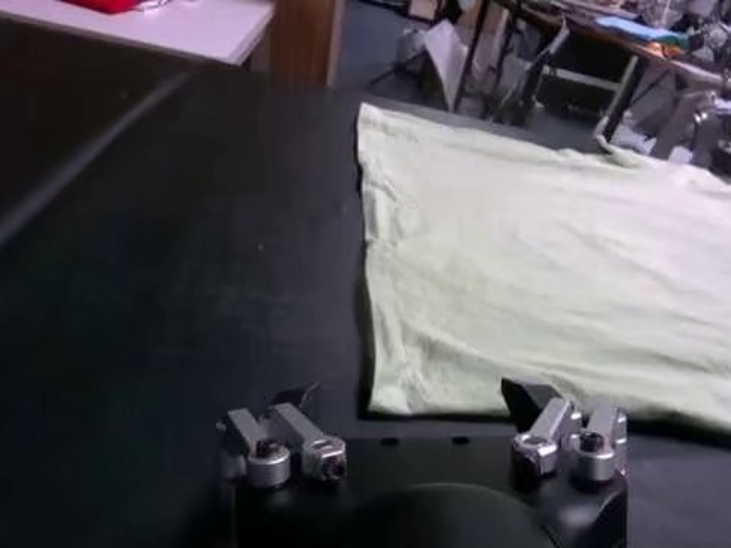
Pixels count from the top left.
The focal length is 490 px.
Taking the spot at (x=350, y=224) as the reference, how far behind it is the spot at (x=304, y=48) in depth? Measure in meters. Roughly is fine. Digits only.
=> 0.69
How far into the scene is the spot at (x=700, y=526), counting from the camera? Measure in meters. Roughly is fine. Digits only.
=> 0.22
Compute the norm of the vector from the spot at (x=651, y=241) to the spot at (x=331, y=130). Measure in meters. Roughly is fine. Digits only.
=> 0.34
In terms of depth, which comes first from the camera: the spot at (x=538, y=110) or the spot at (x=331, y=130)?
=> spot at (x=331, y=130)
